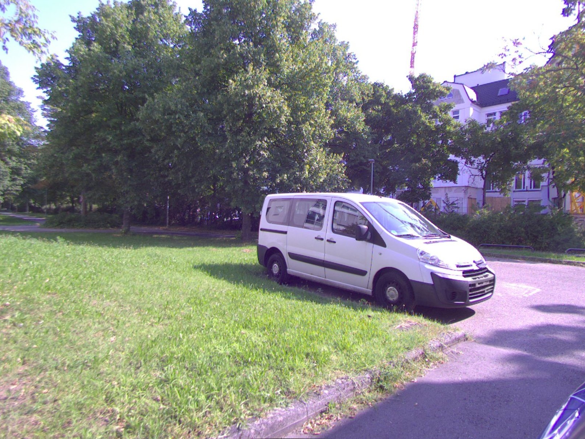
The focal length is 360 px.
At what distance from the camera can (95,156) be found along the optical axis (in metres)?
17.7

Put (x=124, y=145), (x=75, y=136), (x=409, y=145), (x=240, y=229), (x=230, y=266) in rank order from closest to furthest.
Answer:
1. (x=230, y=266)
2. (x=240, y=229)
3. (x=124, y=145)
4. (x=75, y=136)
5. (x=409, y=145)

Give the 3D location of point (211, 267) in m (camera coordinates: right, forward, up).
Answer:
(-1.77, 7.92, -1.00)

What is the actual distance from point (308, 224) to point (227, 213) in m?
22.6

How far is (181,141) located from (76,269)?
9.31 metres

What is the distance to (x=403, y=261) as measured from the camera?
543 centimetres

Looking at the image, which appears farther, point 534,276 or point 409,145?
point 409,145

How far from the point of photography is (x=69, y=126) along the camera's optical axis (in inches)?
684

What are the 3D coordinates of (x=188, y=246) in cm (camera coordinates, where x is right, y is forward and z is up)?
(-391, 1367, -96)

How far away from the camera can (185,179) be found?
16.0 meters

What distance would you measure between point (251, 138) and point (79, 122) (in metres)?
9.43

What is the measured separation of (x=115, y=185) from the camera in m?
21.1

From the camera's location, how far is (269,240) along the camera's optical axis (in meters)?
8.05

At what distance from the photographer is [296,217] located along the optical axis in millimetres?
7668

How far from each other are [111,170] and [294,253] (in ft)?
44.4

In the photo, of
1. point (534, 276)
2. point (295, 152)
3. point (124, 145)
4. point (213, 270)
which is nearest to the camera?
point (213, 270)

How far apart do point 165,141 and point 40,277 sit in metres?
11.2

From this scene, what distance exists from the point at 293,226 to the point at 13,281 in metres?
4.61

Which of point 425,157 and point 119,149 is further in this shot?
point 425,157

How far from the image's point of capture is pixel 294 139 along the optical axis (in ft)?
47.6

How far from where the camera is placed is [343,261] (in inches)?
250

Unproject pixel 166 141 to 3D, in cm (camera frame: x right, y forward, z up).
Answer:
(-536, 1545, 322)
